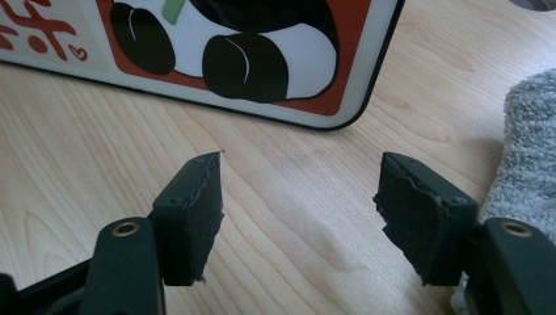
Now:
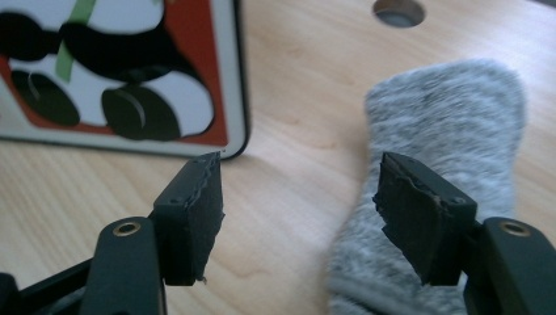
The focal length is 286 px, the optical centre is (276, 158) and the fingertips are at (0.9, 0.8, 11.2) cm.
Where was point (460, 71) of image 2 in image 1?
out of view
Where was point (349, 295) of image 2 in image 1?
out of view
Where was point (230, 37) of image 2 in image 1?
out of view
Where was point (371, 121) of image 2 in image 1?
[521, 118]
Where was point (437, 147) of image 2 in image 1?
out of view
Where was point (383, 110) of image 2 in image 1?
[543, 108]
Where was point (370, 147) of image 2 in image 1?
[509, 149]
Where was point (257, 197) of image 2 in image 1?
[358, 181]
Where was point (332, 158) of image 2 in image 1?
[446, 152]
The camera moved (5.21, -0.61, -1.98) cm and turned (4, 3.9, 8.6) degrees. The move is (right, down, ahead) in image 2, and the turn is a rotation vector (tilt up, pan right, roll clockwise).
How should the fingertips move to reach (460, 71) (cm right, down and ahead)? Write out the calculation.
Same point in image 1: out of view, so can't triangulate
Estimated depth ≈ 15.0 cm
Right of the camera ≈ 9.8 cm
Down from the camera ≈ -4.6 cm
From the fingertips = (right, down, depth) - fingertips = (9.8, -4.6, 15.0) - (0.9, 0.8, 11.2) = (8.9, -5.4, 3.8) cm
Would closing now pinch that exact spot? no
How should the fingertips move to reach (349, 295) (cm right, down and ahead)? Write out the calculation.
Same point in image 1: out of view, so can't triangulate
Estimated depth ≈ 12.6 cm
Right of the camera = (x - centre x) × depth / focal length = (349 - 276) × 12.6 / 286 = 3.2 cm
Down from the camera = (y - centre y) × depth / focal length = (295 - 158) × 12.6 / 286 = 6.0 cm
From the fingertips = (right, down, depth) - fingertips = (3.2, 6.0, 12.6) - (0.9, 0.8, 11.2) = (2.3, 5.2, 1.4) cm
Would closing now pinch that exact spot? no
